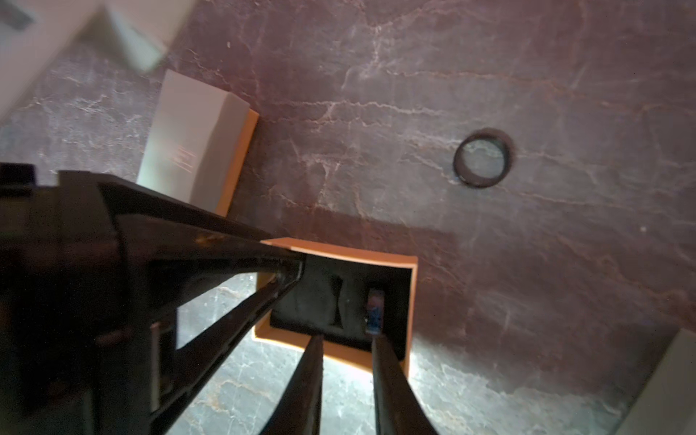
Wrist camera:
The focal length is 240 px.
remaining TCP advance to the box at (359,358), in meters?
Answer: 0.012 metres
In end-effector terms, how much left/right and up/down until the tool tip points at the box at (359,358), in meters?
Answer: right by 0.007 metres, then down by 0.021 metres
